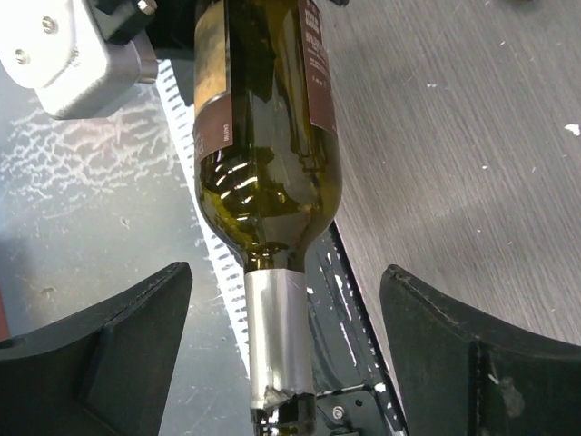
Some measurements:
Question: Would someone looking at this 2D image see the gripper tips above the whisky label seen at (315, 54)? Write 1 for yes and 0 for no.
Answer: 0.

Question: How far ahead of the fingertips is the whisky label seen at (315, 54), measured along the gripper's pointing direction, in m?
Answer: 0.103m.

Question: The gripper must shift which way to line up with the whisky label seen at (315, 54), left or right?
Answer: Right.

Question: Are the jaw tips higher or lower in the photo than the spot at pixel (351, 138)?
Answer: Lower.

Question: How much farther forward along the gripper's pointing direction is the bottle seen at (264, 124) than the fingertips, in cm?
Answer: 6.2cm.

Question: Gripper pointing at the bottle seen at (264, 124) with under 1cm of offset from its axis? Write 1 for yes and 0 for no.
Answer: 0

